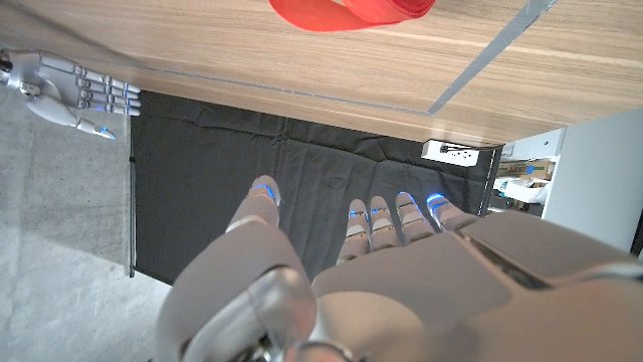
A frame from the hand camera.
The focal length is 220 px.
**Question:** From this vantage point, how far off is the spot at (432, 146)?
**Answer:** Maybe 67.2 cm.

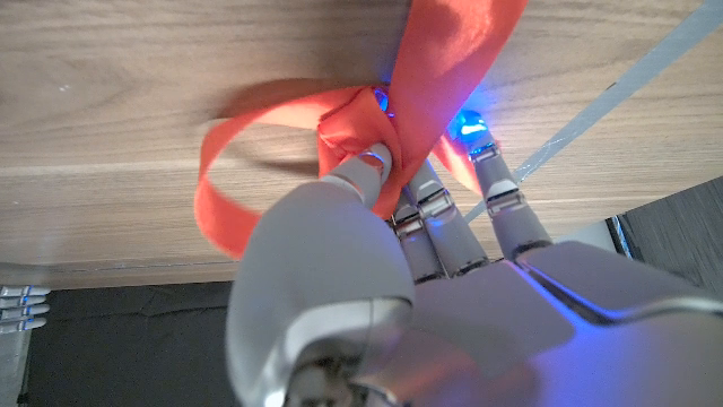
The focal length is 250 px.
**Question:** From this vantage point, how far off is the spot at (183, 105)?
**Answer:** Maybe 14.0 cm.

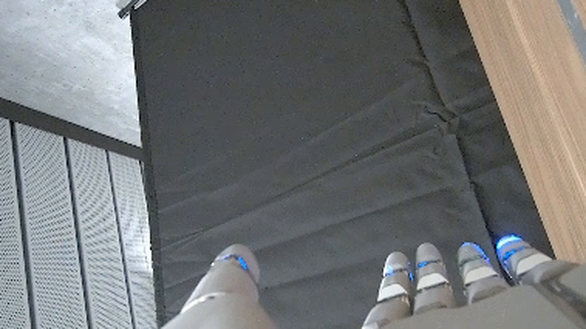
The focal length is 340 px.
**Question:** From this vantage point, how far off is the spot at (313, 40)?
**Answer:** Maybe 83.4 cm.

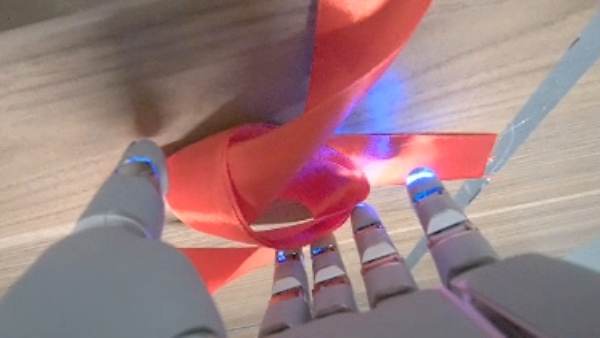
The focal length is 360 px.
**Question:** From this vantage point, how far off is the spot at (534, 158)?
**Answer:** Maybe 25.9 cm.

